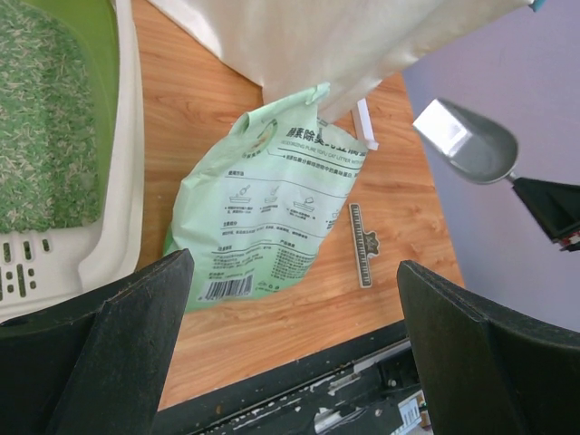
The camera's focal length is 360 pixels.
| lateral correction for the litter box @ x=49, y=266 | left |
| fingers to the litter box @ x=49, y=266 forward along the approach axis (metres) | 0.06 |
